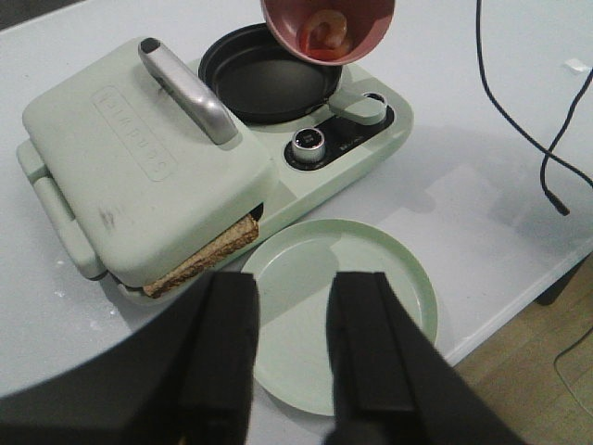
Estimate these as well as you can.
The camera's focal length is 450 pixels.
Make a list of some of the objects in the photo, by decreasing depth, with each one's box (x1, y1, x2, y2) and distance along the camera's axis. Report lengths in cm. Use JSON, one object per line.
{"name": "black frying pan", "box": [198, 23, 342, 124], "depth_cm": 55.0}
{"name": "light green plate", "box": [243, 220, 437, 415], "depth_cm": 44.8}
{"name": "light green sandwich maker", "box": [17, 38, 412, 295], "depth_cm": 40.0}
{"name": "toasted bread slice", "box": [143, 214, 259, 299], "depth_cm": 39.7}

